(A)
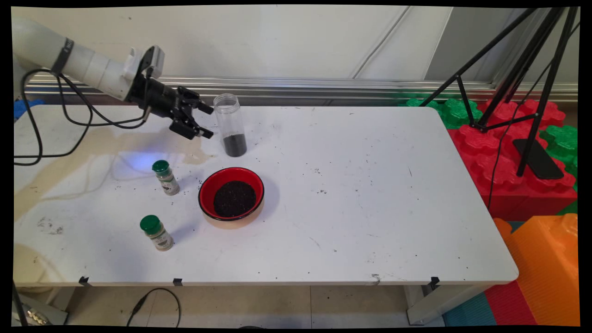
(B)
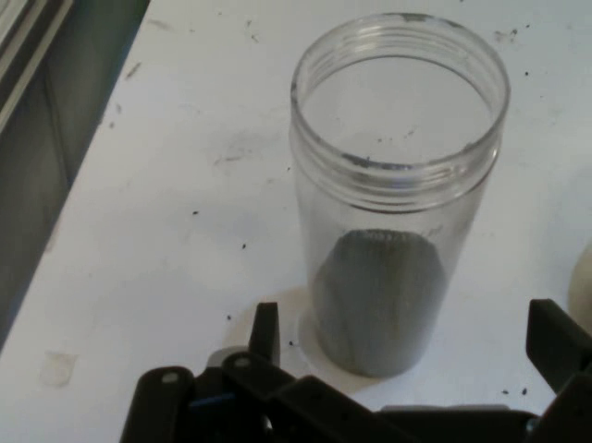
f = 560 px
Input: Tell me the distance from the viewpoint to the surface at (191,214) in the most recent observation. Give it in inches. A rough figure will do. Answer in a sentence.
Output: The camera is 14 in from the surface at (191,214) in the most recent observation.
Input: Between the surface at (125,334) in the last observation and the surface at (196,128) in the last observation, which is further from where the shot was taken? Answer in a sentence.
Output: The surface at (196,128) in the last observation sits farther back.
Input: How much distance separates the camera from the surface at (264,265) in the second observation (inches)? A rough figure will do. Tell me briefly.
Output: 13 in from the camera.
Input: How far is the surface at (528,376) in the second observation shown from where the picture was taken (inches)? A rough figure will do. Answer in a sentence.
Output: It's roughly 11 in from the lens.
